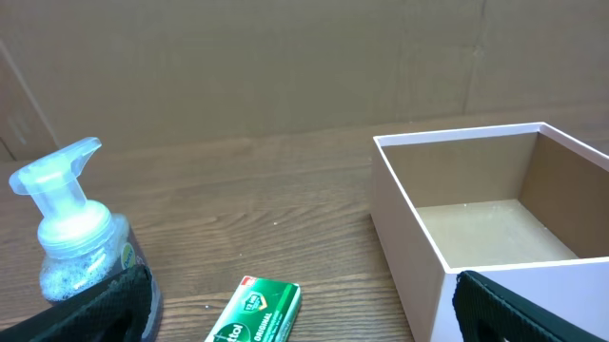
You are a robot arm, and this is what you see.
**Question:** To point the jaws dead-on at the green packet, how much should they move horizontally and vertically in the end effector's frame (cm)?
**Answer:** Left 3.7 centimeters; down 13.6 centimeters

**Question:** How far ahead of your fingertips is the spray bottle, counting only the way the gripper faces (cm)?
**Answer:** 9.2 centimeters

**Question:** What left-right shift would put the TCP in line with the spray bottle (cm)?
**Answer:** Left 14.4 centimeters

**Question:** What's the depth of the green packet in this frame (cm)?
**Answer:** 24.0 centimeters

